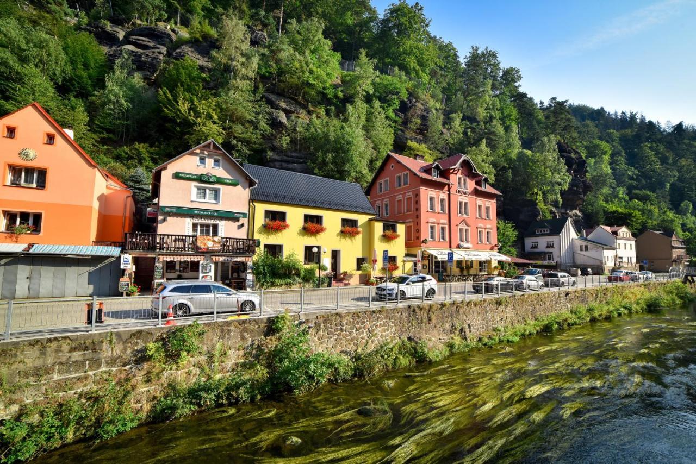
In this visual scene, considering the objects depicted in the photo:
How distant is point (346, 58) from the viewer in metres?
78.9

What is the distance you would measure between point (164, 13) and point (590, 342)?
75.3 metres

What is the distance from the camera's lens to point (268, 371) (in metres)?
10.9

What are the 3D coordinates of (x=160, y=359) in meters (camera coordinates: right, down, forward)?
(-5.41, 3.67, 9.24)

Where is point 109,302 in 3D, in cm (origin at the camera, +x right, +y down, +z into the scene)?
(-1023, 304, 1378)

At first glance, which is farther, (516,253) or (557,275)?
(516,253)

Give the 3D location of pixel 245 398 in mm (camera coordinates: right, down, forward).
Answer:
(-3163, 5144, 9914)

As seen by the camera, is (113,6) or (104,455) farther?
(113,6)

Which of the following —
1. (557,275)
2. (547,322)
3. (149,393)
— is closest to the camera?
(149,393)

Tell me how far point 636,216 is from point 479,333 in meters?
79.9

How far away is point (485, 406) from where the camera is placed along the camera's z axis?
9781 mm

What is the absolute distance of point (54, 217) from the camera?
20.7 metres

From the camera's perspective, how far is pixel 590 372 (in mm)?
12922

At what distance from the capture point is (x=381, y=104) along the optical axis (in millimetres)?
61562

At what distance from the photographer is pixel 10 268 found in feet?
59.3

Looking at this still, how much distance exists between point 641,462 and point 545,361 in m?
7.43

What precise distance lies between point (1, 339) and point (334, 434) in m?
8.69

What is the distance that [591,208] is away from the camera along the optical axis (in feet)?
248

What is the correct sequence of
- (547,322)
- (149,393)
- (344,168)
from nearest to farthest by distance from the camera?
(149,393)
(547,322)
(344,168)

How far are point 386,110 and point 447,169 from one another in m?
26.2

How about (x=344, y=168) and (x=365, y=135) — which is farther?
(x=365, y=135)

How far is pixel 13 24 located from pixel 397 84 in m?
55.3

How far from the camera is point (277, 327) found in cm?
1128
